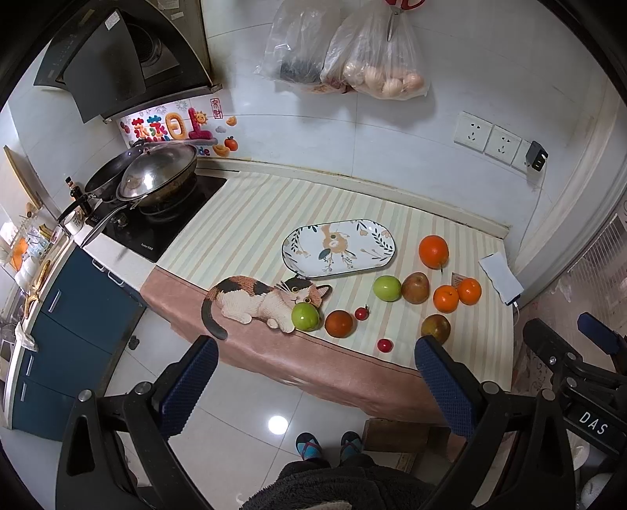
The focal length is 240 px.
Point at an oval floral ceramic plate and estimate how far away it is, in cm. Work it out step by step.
Position in the image: (353, 245)
Endpoints: (282, 255), (393, 241)
Apparent size = sqrt((393 - 282)^2 + (255 - 241)^2) = 112 px
True size ≈ 27.7 cm
Depth = focal length * true size / apparent size = 240 * 27.7 / 112 = 59.4 cm
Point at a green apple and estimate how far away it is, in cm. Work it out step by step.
Position in the image: (386, 287)
Endpoints: (372, 288), (401, 288)
Apparent size = 401 - 372 = 29 px
True size ≈ 6.2 cm
Depth = focal length * true size / apparent size = 240 * 6.2 / 29 = 51.3 cm
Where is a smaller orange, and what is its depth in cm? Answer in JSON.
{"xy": [445, 296], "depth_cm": 46.8}
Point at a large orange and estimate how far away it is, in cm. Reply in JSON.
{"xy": [432, 248], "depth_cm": 52.5}
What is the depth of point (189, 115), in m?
0.679
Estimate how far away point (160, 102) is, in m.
0.547
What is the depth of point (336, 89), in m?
0.416
